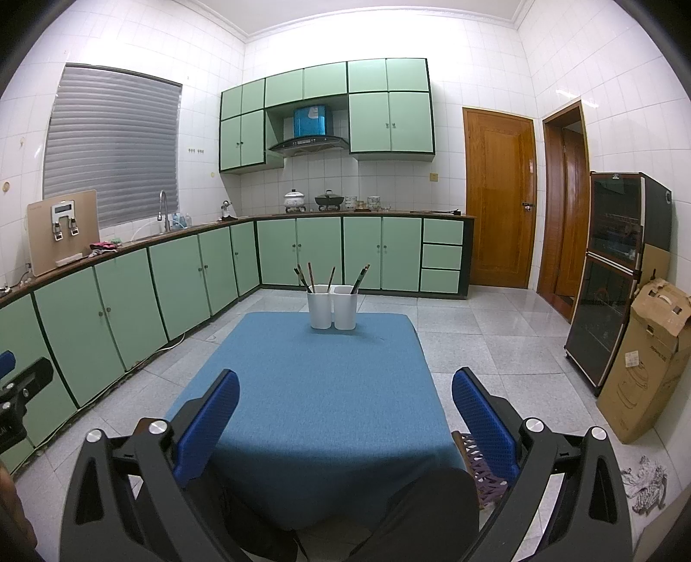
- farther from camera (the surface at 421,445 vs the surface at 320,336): The surface at 320,336.
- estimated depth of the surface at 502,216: 248 cm.
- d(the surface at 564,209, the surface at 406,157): 191 cm.
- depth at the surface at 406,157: 235 cm.
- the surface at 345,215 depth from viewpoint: 236 cm.
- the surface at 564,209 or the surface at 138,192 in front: The surface at 138,192.
